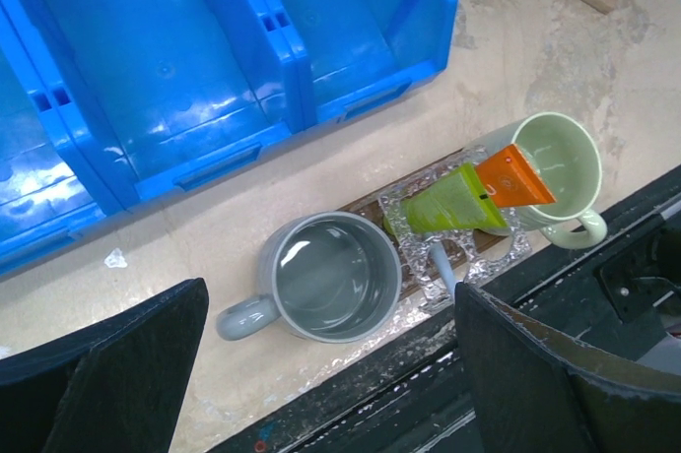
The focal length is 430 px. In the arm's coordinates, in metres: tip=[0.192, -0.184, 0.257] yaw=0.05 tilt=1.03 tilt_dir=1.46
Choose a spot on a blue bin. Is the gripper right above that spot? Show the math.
Blue bin: at (12, 207)
Where the gripper would land: (276, 289)
Error right in the picture ≈ -0.211 m
Error up in the picture ≈ 0.065 m
Picture right, in the arm's axes = (cos(yaw), sin(yaw)) = (cos(0.05), sin(0.05)) = (0.999, 0.050)
Picture up, in the arm's axes = (-sin(yaw), cos(yaw)) = (-0.050, 0.999)
Move = error right · picture right + error up · picture up = -0.211 · (0.999, 0.050) + 0.065 · (-0.050, 0.999) = (-0.214, 0.054) m
New position = tip + move = (0.192, -0.184) + (-0.214, 0.054) = (-0.022, -0.130) m
Length of the move = √((-0.214)² + 0.054²) = 0.221 m
Lined up (within 0.02 m)? 0.221 ≥ 0.02, so no
